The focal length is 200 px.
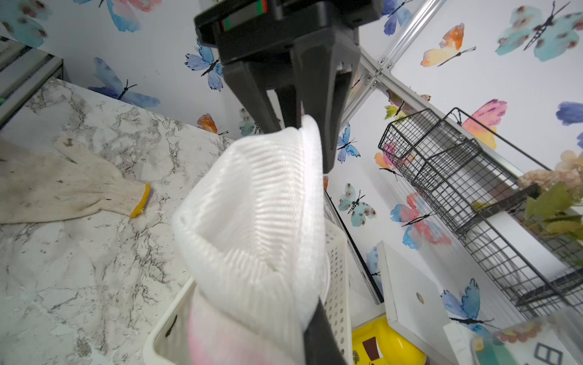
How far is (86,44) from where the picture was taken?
1.446 ft

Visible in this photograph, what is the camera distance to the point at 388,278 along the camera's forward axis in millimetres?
333

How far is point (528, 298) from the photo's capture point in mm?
266

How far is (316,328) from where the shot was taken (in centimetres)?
6.5

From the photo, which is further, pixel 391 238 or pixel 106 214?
pixel 391 238

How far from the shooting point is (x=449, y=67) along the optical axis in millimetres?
537

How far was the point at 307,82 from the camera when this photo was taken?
9.3 cm

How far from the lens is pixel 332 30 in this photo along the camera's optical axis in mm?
84

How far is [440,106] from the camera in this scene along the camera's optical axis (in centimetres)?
53.8

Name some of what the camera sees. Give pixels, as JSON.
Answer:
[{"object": "mesh", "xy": [252, 221]}]

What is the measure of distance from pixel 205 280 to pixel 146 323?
27.6 cm

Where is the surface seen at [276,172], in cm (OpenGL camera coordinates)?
(-0.7, 0.4, -8.3)

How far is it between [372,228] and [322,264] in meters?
0.617

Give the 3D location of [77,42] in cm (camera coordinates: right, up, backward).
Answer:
(-46.1, 27.6, -43.5)

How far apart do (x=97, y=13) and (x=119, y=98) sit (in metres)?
0.167

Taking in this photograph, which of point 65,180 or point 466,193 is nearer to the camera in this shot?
point 65,180

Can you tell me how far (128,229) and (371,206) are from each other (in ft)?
1.983

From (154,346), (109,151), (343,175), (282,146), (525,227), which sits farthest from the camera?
(343,175)
